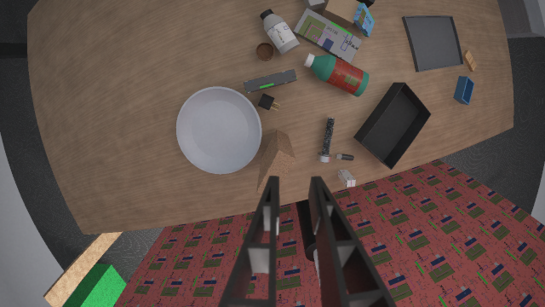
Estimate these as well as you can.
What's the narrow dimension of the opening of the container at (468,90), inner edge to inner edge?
about 3.5 cm
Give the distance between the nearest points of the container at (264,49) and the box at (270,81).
about 4.3 cm
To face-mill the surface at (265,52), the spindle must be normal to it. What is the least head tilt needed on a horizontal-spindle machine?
about 90°
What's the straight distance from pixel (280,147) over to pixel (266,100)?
about 15.1 cm
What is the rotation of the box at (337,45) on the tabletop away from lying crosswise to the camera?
about 28°
